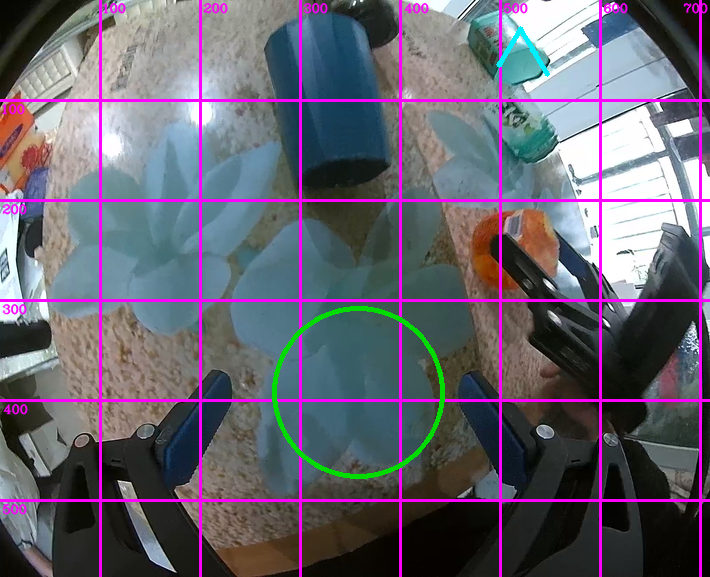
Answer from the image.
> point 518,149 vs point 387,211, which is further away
point 518,149
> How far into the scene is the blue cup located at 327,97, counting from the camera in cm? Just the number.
11.9
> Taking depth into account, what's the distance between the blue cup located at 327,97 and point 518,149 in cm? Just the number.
23.4
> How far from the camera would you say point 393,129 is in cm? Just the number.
19.8
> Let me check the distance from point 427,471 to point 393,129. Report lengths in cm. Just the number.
29.2
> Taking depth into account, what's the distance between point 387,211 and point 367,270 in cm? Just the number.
4.8
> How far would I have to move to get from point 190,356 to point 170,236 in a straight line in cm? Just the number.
7.7
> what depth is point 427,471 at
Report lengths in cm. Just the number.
19.4
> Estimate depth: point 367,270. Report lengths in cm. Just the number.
18.4
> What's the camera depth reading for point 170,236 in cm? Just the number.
14.4
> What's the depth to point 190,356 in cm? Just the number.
14.5
